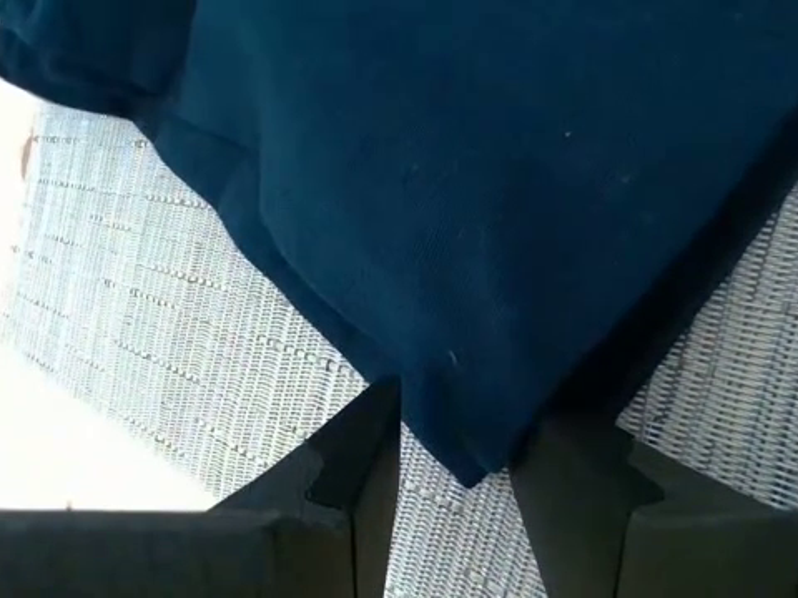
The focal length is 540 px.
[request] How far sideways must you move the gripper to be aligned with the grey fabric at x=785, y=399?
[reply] right: 5.1 centimeters
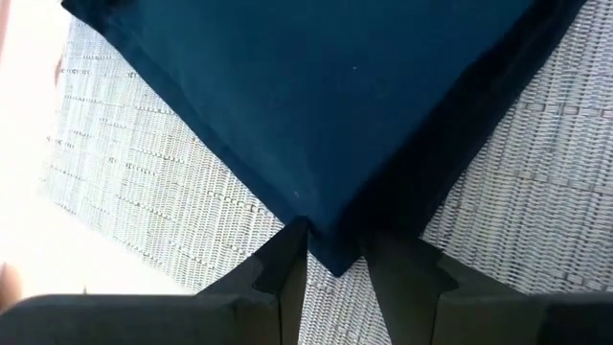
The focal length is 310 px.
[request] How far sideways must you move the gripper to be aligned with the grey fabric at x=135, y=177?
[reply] left: 10.4 centimeters
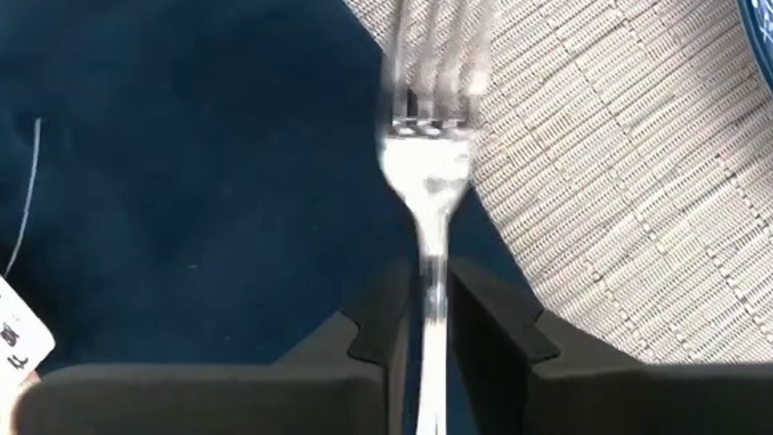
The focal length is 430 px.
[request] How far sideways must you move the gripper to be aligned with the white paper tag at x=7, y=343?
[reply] left: 10.8 centimeters
